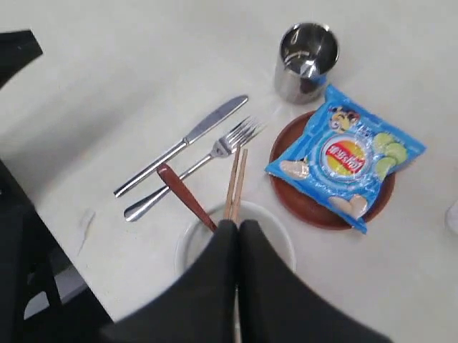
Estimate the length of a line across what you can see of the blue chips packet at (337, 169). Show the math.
Physical size ≈ 12.0 cm
Opposite edges: (317, 202), (373, 115)
Size in the image = sqrt((373 - 317)^2 + (202 - 115)^2) = 103 px
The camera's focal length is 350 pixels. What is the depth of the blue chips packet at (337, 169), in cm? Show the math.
Distance from the camera = focal length * physical size / size in the image = 350 * 12.0 / 103 = 40.8 cm
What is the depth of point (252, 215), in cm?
41.8
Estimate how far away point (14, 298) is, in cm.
45.4
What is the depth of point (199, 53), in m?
0.49
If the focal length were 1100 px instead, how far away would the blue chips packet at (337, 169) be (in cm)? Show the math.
Distance from the camera = focal length * physical size / size in the image = 1100 * 12.0 / 103 = 128.2 cm
